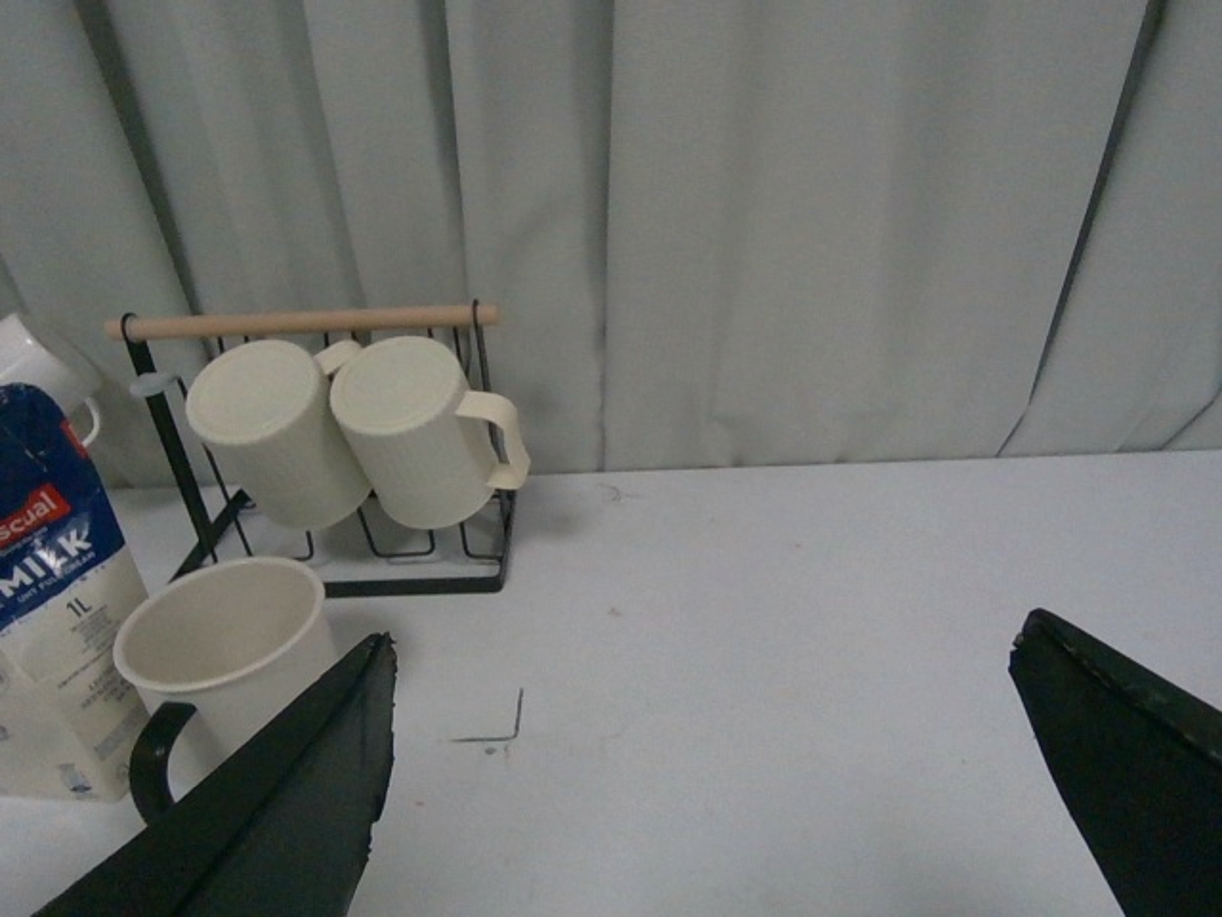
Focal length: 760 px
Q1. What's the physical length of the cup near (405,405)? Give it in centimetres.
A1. approximately 12 cm

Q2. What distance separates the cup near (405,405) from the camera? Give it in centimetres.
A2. approximately 41 cm

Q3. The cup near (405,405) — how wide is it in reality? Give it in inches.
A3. approximately 3 in

